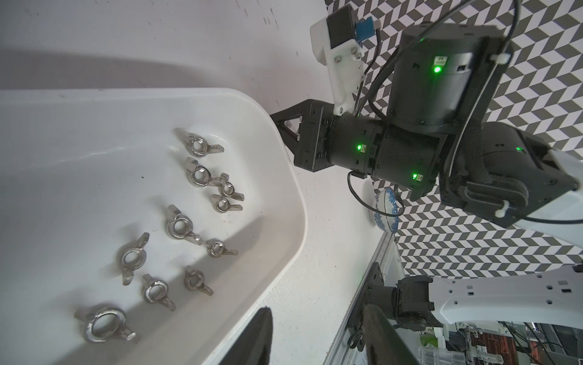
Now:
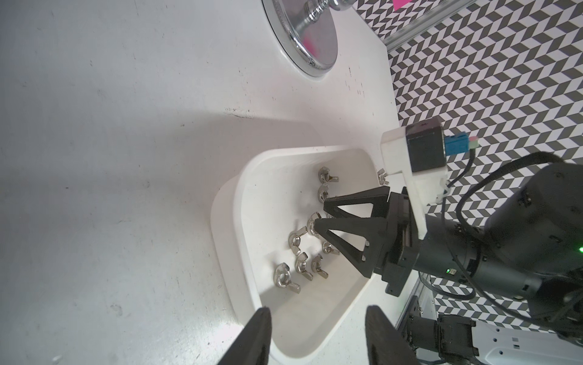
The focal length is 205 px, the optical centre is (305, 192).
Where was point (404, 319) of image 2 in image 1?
[363, 291]
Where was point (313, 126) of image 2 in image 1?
[171, 71]
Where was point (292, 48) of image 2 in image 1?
out of view
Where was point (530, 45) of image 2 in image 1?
out of view
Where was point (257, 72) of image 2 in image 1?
out of view
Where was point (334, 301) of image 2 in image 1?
[199, 343]
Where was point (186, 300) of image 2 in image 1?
out of view
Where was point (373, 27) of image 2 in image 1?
out of view
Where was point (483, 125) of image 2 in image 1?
hidden
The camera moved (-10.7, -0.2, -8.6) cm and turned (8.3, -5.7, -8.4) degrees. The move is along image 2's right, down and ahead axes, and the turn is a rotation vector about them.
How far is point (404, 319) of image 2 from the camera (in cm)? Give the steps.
Match in image 1: (363, 291)
Lens distortion: small, but non-square pixels can throw off triangulation
Estimated depth ≈ 48.4 cm
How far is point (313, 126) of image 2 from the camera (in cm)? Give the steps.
Match in image 1: (171, 71)
Lens distortion: small, but non-square pixels can throw off triangulation
Estimated depth ≈ 31.0 cm
